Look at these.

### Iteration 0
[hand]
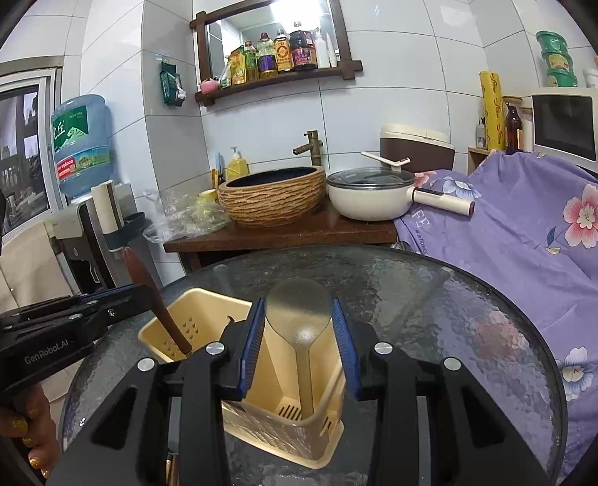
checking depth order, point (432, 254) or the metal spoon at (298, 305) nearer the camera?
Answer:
metal spoon at (298, 305)
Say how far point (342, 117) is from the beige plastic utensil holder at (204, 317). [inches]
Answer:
39.2

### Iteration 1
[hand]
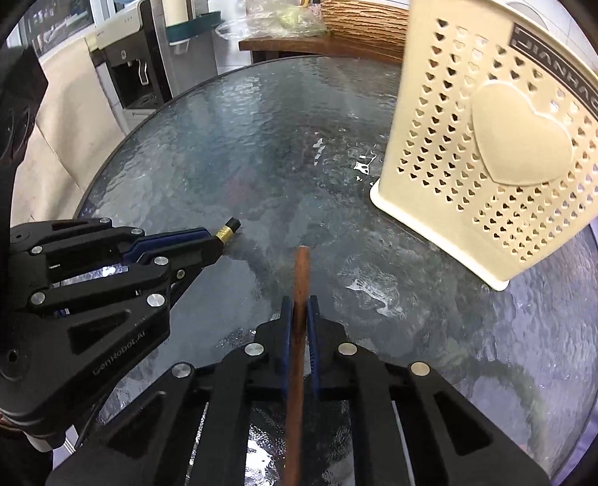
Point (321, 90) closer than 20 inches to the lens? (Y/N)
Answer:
Y
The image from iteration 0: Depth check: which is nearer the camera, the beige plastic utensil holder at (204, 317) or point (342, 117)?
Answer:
beige plastic utensil holder at (204, 317)
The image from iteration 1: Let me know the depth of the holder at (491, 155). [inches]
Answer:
2.9
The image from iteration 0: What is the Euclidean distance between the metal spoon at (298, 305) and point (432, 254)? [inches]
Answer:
22.0
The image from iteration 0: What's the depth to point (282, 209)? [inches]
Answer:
28.2
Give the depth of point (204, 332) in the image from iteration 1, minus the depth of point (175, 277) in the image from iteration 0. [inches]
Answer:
-31.7
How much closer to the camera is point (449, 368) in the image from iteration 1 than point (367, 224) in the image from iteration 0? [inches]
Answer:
22.5
